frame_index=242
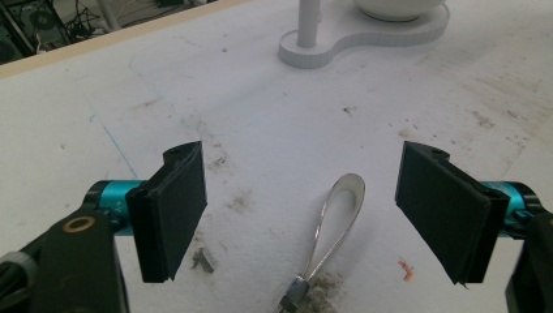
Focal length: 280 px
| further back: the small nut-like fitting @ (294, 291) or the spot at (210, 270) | spot at (210, 270) |
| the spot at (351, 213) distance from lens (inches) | 7 |
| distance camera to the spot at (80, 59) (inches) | 12 |
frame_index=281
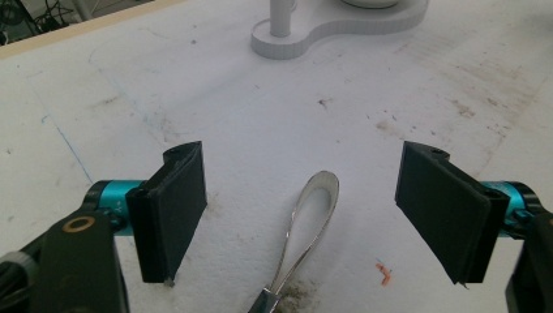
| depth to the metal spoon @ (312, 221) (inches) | 7 |
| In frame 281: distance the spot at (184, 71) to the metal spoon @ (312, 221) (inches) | 7 |
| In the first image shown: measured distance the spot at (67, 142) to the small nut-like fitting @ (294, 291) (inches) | 8 |
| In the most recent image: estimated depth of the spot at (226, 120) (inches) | 9 |
